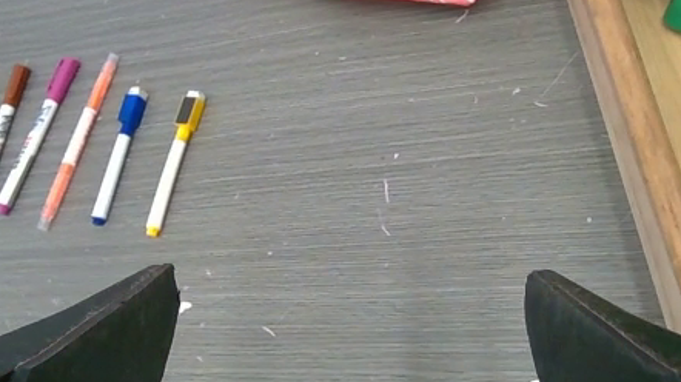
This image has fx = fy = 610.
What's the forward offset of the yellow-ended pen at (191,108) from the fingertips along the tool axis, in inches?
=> About 10.2 in, forward only.
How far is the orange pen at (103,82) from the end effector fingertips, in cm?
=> I'd put it at 41.2 cm.
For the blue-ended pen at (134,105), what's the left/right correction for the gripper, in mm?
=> Roughly 167 mm left.
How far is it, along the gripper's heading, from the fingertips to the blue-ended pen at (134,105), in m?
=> Something like 0.274 m.
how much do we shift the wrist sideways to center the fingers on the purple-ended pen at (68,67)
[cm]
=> Just about 23.8 cm left.
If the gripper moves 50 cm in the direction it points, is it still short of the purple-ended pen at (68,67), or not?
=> No
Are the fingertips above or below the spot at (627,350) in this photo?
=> The fingertips appear above the spot at (627,350) in the photo.
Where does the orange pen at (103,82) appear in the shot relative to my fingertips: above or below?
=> In the shot, the orange pen at (103,82) is above the fingertips.
